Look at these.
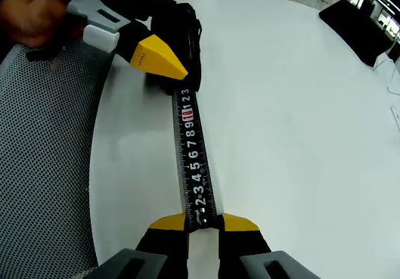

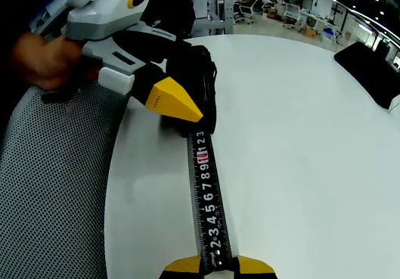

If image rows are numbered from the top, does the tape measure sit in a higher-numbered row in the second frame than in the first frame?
yes
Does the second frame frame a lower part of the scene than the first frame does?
no
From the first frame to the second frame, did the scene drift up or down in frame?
down
